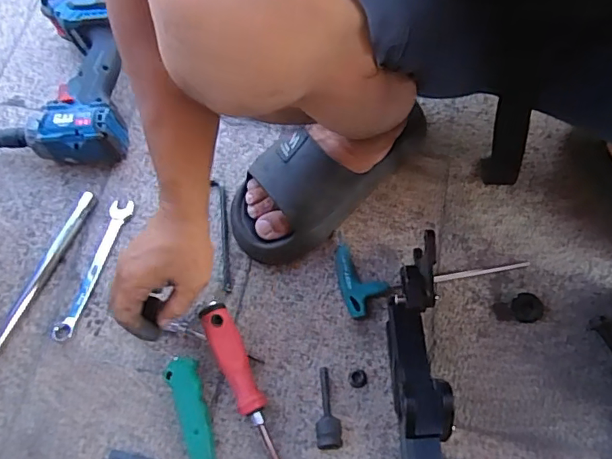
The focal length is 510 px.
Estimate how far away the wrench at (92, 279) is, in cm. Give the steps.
Edges: (128, 200), (58, 341)
Actual size across the view ≈ 17.7 cm
Size in pixels = √((128 - 58)² + (341 - 200)²) = 157 px
Distance = focal length × actual size / size in pixels = 510 × 17.7 / 157 = 57.5 cm
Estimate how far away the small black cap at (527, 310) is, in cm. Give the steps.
Edges: (510, 307), (544, 307)
Actual size across the view ≈ 3.6 cm
Size in pixels = 544 - 510 = 34 px
Distance = focal length × actual size / size in pixels = 510 × 3.6 / 34 = 54.0 cm
